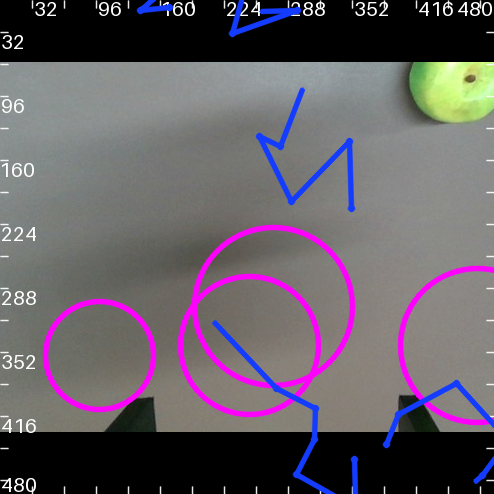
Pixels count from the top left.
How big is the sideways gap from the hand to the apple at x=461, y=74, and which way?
right 14.1 centimeters

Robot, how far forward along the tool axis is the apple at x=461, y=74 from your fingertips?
about 19.4 centimeters

